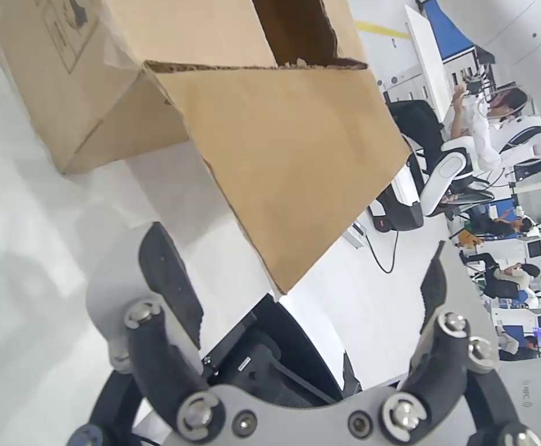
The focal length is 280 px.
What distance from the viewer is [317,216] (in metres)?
0.178

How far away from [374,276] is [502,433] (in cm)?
208.4

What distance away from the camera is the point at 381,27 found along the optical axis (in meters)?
3.132

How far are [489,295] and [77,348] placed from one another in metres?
5.605

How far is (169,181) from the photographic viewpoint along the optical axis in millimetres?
302

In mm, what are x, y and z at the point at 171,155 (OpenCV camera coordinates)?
(-106, -72, 308)

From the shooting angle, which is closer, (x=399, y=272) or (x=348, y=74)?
(x=348, y=74)

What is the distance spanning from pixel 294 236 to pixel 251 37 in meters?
0.130

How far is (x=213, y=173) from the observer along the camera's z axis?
0.131 m

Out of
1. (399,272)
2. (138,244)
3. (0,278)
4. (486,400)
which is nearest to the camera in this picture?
(486,400)

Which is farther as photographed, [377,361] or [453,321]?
[377,361]

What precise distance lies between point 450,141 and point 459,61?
4.095 ft

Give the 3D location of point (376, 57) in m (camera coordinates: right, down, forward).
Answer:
(1.120, -1.776, 2.819)

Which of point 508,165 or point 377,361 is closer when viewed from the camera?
point 508,165

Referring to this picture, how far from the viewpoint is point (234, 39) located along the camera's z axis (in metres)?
0.164

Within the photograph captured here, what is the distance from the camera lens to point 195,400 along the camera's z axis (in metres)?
0.062

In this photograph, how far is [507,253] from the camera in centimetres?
411.8

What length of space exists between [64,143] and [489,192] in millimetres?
2656

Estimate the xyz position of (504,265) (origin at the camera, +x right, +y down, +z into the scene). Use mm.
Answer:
(3946, 718, 4123)

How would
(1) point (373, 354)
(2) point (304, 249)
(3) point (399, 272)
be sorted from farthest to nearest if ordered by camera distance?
(3) point (399, 272), (1) point (373, 354), (2) point (304, 249)

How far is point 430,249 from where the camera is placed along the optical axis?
3.300 m

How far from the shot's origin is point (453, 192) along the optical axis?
6.535 feet

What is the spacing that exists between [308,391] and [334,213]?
29.81 inches
